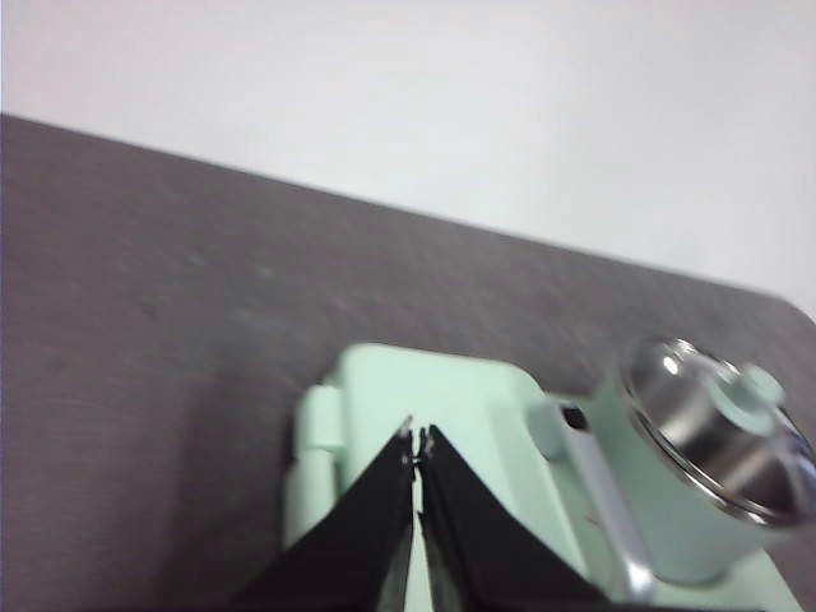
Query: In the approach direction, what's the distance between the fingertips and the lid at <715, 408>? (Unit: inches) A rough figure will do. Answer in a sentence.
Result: The lid at <715, 408> is 10 in ahead.
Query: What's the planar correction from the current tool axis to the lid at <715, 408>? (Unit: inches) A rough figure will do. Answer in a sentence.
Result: Aligning the claw with the lid at <715, 408> in the gripper frame takes 8 in to the right and 5 in down.
